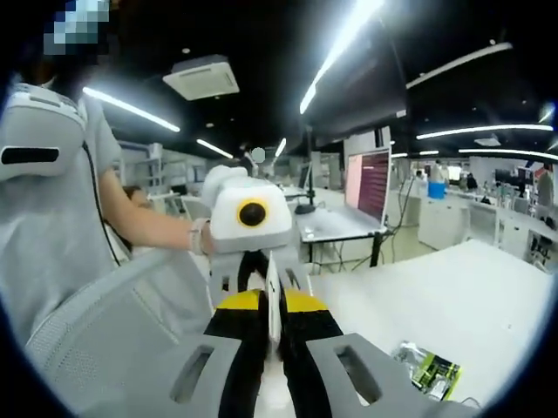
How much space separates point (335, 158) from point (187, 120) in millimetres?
4143

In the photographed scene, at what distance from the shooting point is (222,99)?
3082 millimetres

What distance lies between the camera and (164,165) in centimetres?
441.2

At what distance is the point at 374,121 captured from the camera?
40.7 centimetres

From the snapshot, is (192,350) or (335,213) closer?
(192,350)

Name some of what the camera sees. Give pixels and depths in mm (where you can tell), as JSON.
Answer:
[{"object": "tube", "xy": [273, 300], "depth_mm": 97}, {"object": "sachet", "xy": [433, 372]}]

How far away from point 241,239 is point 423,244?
3.112m

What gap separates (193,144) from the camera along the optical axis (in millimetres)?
4571

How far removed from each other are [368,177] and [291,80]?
9.017ft

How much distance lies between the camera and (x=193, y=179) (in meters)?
4.946

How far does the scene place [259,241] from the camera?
6.68 inches

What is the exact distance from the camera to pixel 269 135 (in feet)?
15.009

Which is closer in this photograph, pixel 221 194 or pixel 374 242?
pixel 221 194

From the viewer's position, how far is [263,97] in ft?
10.027

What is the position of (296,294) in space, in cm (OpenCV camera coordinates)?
(1.3, 5.1, 10.3)

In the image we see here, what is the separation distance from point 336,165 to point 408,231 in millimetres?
2817

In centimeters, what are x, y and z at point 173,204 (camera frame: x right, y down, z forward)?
(-250.5, -13.6, 400.6)

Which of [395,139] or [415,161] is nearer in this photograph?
[415,161]
